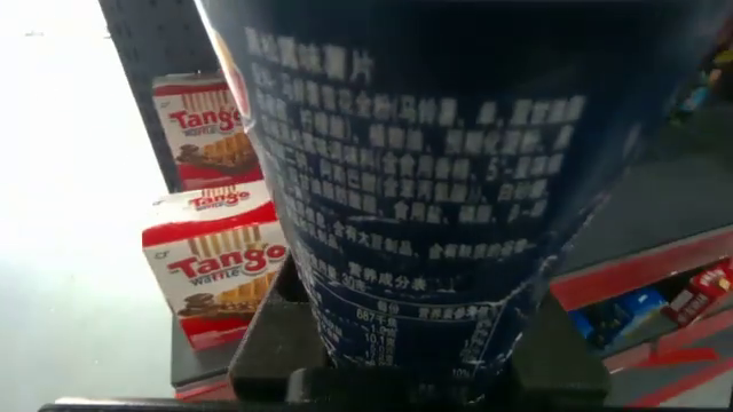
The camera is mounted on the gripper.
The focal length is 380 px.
Distance of the spot at pixel <239, 251> from the lens?
Answer:
24.3 cm
How far off is the spot at pixel <170, 171> from the spot at pixel <251, 292>?
Answer:
20.8 cm
Let me know the depth of the spot at pixel <251, 292>.
Answer:
27.0 cm
How far away from the viewer does the spot at pixel <236, 229> sit?
Answer:
22.9 cm
Which is more close to camera, the spot at pixel <170, 171> or the spot at pixel <203, 255>?
Answer:
the spot at pixel <203, 255>
